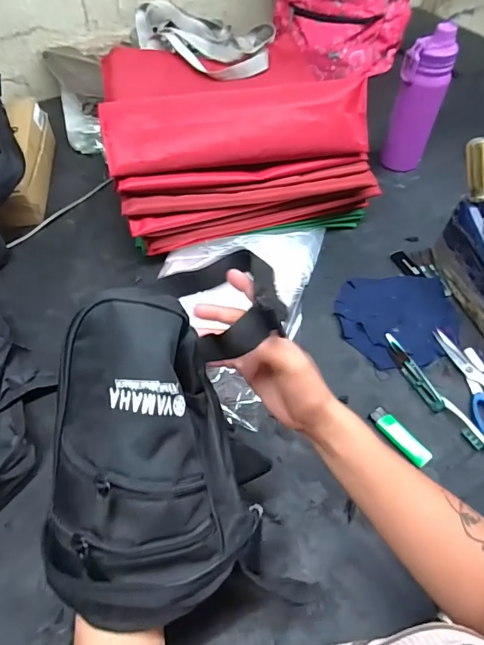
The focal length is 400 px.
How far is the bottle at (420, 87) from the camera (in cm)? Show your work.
Edges: (439, 22), (399, 172)
Actual span ≈ 27.8 cm
Span in pixels = √((439 - 399)² + (172 - 22)²) = 155 px
Distance = focal length · actual span / span in pixels = 400 · 27.8 / 155 = 71.7 cm
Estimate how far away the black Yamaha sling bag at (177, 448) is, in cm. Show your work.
Edges: (165, 276), (165, 626)
Actual span ≈ 27.8 cm
Span in pixels = 626 - 276 = 350 px
Distance = focal length · actual span / span in pixels = 400 · 27.8 / 350 = 31.8 cm
